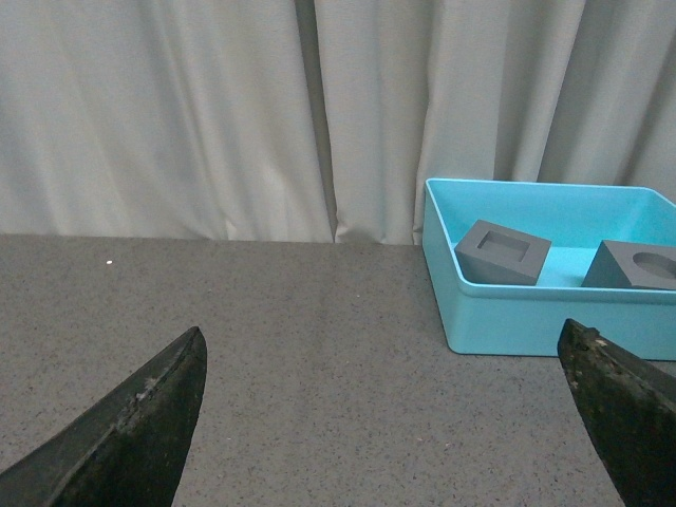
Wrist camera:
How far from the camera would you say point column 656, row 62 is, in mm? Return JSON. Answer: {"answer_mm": 523}
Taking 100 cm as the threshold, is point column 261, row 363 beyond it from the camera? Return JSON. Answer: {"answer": false}
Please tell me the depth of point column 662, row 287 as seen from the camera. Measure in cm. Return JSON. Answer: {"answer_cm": 43.3}
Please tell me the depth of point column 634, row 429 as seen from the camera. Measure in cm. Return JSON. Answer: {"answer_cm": 7.7}
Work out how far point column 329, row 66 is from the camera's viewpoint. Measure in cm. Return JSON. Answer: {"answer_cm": 48.3}
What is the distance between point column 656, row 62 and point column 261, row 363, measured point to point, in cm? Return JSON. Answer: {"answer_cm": 60.2}
